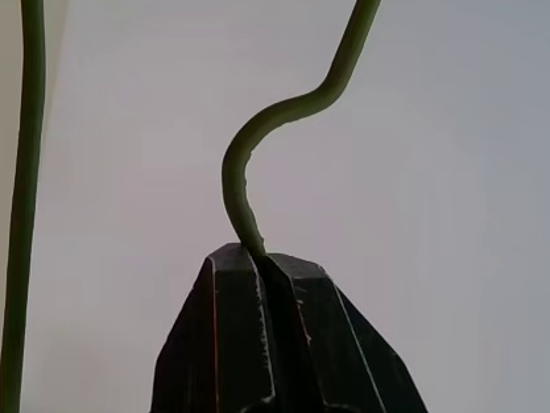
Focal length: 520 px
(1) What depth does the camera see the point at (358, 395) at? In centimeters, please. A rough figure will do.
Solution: approx. 6 centimeters
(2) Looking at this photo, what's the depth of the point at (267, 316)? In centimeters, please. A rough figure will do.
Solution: approx. 7 centimeters
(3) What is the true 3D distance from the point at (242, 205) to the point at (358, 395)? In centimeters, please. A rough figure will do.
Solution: approx. 4 centimeters
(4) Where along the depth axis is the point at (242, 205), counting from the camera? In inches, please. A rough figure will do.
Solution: approx. 4 inches
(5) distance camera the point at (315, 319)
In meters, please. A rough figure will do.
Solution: approx. 0.07 meters
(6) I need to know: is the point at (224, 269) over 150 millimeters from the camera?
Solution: no
